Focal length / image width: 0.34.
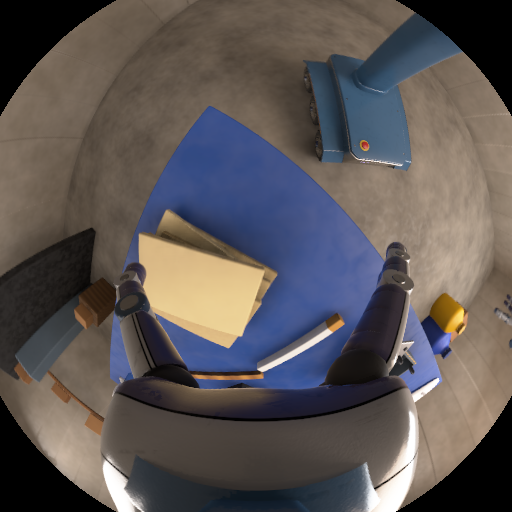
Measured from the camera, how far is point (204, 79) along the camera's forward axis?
0.623 m

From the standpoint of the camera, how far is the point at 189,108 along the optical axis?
707 mm

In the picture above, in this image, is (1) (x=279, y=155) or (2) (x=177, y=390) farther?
(1) (x=279, y=155)

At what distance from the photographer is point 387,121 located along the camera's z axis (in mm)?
452

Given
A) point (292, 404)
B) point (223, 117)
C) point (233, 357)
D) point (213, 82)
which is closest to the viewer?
point (292, 404)

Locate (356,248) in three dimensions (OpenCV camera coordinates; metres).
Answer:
(0.127, -0.009, 0.197)

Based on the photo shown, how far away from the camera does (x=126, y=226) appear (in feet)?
3.339

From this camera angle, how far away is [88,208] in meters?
0.974

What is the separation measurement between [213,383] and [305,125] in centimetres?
114.1

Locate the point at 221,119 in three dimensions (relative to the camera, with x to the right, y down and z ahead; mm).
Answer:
(-38, -150, 150)

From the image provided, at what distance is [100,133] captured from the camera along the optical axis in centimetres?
72.8

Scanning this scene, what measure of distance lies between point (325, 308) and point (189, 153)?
0.888 feet

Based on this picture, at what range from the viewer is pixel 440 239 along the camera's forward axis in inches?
34.07

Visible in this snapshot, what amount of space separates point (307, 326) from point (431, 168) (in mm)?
1442

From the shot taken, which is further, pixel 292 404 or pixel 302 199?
pixel 302 199

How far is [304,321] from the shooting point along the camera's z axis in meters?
0.247

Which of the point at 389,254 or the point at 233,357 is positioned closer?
the point at 389,254

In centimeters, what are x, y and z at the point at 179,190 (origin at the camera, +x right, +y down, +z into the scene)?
(-9.0, -7.7, 18.4)

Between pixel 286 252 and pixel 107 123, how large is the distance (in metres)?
1.598

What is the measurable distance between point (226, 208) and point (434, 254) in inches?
66.32

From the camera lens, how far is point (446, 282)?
1.005 m

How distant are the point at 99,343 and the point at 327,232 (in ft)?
9.967

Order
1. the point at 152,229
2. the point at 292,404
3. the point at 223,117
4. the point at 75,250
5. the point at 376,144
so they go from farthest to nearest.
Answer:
1. the point at 75,250
2. the point at 376,144
3. the point at 152,229
4. the point at 223,117
5. the point at 292,404
